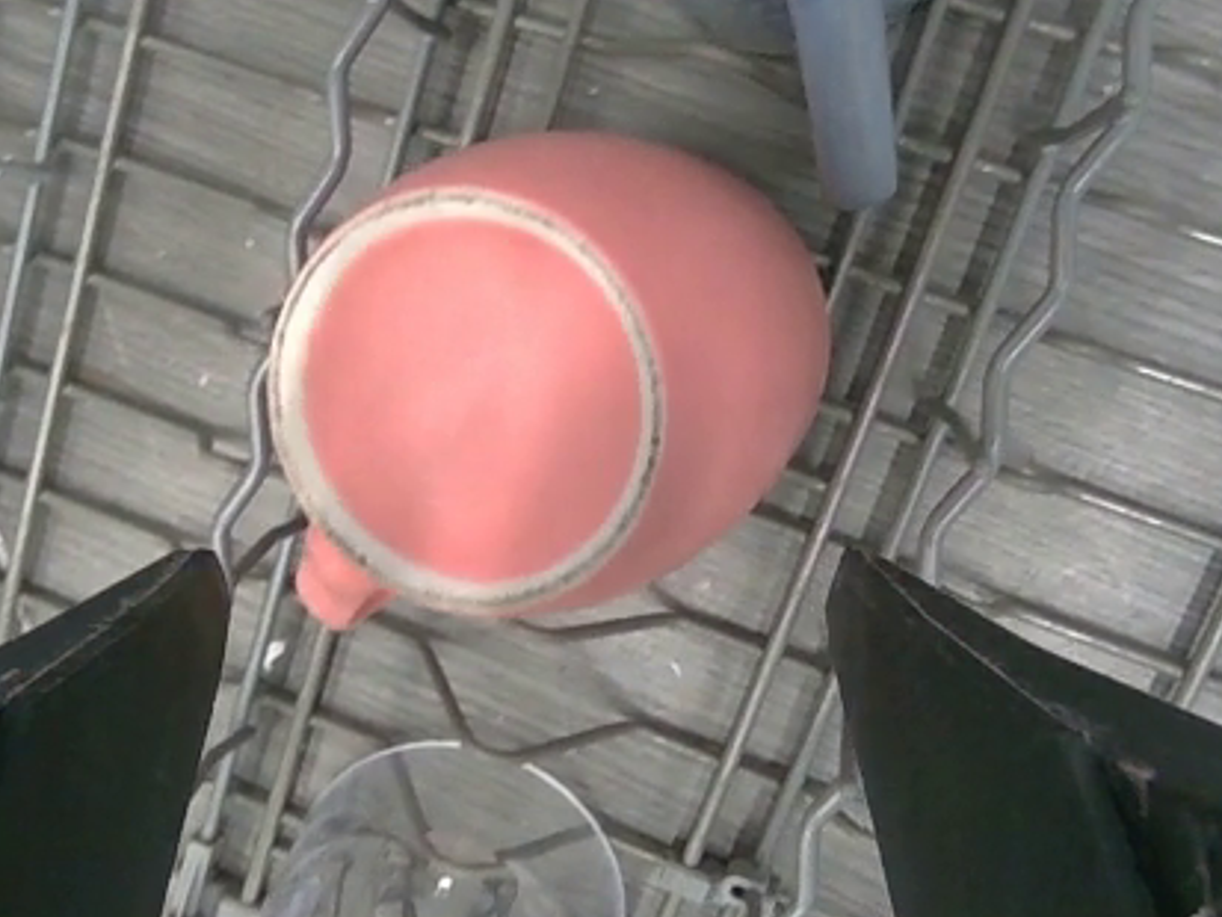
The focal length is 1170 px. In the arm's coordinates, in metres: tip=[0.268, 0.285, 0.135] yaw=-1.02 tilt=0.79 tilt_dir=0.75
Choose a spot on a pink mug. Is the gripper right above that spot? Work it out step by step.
Pink mug: at (542, 386)
Going straight down, the gripper lands at: (532, 572)
Gap right in the picture ≈ 0.001 m
Gap up in the picture ≈ 0.025 m
Picture right, in the arm's axes = (cos(yaw), sin(yaw)) = (cos(-1.02), sin(-1.02)) = (0.523, -0.852)
Picture up, in the arm's axes = (-sin(yaw), cos(yaw)) = (0.852, 0.523)
Move = gap right · picture right + gap up · picture up = 0.001 · (0.523, -0.852) + 0.025 · (0.852, 0.523) = (0.022, 0.012) m
Goal = tip + move = (0.268, 0.285) + (0.022, 0.012) = (0.290, 0.297) m
Distance to move = √(0.022² + 0.012²) = 0.025 m
Lined up (within 0.02 m)? 0.025 ≥ 0.02, so no
